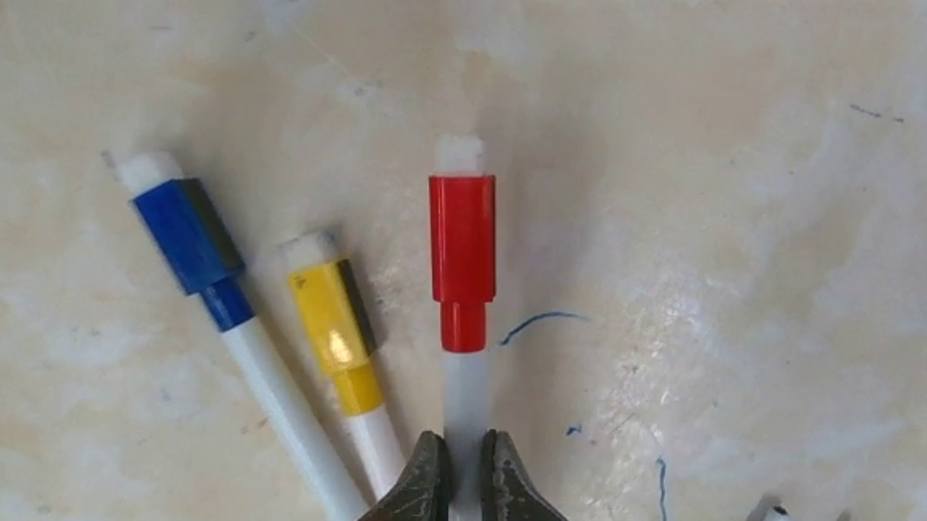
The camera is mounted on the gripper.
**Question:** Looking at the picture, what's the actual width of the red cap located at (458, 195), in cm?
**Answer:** About 1.1 centimetres

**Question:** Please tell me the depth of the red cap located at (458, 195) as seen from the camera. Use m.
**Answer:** About 0.125 metres

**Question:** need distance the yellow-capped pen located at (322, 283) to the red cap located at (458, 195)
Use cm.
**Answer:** About 4.1 centimetres

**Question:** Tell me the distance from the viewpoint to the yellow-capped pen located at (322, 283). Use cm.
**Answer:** About 14.9 centimetres

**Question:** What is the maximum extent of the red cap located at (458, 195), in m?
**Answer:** About 0.033 metres

